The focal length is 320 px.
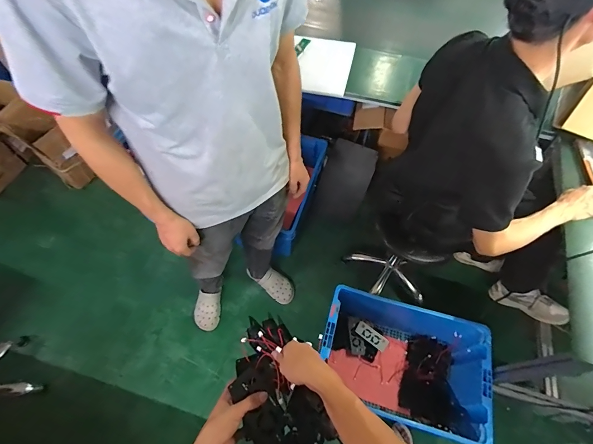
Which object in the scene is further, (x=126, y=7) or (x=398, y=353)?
(x=398, y=353)

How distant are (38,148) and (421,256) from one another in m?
1.929

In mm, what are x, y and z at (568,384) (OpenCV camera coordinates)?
(1219, 726, 1434)

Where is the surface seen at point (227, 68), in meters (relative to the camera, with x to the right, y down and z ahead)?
(-0.113, -0.251, 0.525)

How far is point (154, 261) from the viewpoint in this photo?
1.679 metres

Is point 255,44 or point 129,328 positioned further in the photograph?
point 129,328

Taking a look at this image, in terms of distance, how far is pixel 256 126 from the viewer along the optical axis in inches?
25.67

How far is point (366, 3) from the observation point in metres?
1.852

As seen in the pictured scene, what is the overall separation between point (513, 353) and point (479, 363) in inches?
16.27

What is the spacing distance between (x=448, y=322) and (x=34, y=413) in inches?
67.70

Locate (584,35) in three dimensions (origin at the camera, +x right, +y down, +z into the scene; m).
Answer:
(0.525, -0.341, 0.584)

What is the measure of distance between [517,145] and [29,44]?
84.8 cm

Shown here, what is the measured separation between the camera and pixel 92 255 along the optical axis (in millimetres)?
1728

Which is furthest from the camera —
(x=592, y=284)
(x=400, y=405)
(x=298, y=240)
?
(x=298, y=240)

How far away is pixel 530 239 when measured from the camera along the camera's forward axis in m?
0.869

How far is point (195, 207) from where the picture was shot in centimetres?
75.2

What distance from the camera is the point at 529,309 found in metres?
1.366

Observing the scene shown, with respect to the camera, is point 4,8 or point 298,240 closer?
point 4,8

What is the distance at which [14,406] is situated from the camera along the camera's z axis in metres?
1.241

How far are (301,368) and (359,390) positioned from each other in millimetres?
1056

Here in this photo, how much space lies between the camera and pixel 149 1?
1.291 ft

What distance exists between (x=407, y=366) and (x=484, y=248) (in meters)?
0.777

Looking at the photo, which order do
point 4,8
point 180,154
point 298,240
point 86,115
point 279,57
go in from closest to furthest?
1. point 4,8
2. point 86,115
3. point 180,154
4. point 279,57
5. point 298,240
